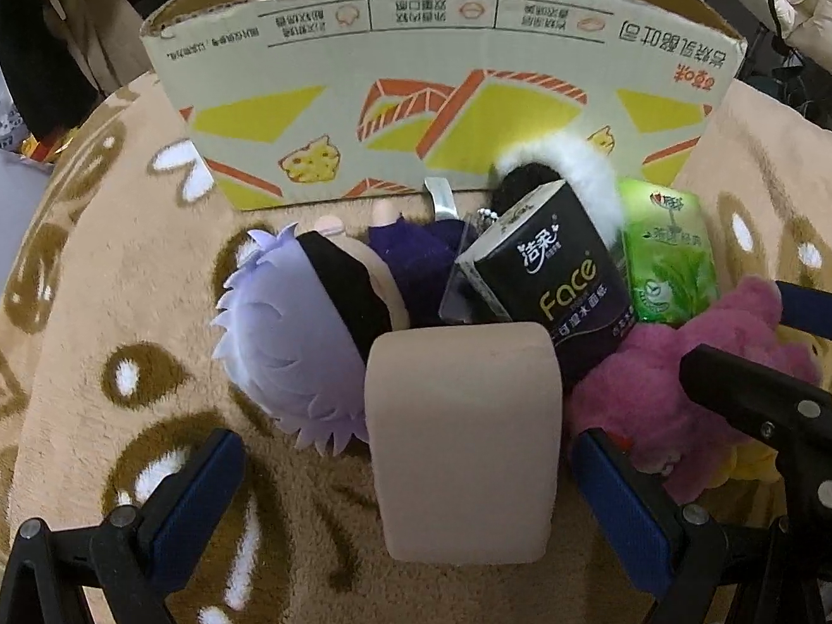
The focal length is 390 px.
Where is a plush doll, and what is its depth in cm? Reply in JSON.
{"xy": [307, 304], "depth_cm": 12.3}
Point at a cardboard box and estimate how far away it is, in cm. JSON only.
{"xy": [370, 56], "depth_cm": 11.2}
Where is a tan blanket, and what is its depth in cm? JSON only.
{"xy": [96, 385], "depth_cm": 16.0}
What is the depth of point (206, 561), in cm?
13.5
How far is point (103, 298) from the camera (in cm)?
17.9
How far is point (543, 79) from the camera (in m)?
0.12
